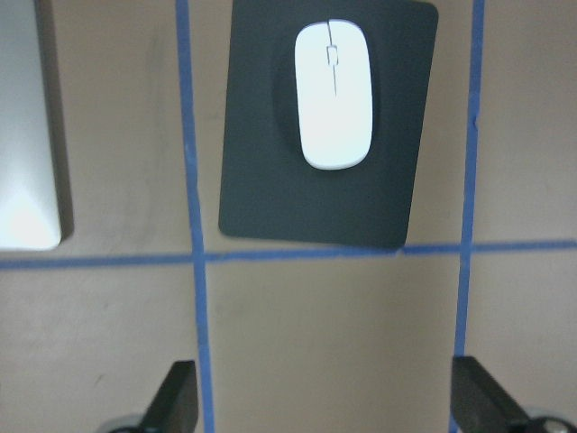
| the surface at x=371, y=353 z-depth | 38.9 cm |
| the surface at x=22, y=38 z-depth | 31.3 cm |
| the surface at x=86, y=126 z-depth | 33.3 cm |
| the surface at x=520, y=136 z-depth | 36.3 cm |
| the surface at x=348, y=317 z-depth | 38.1 cm |
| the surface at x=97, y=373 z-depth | 37.3 cm |
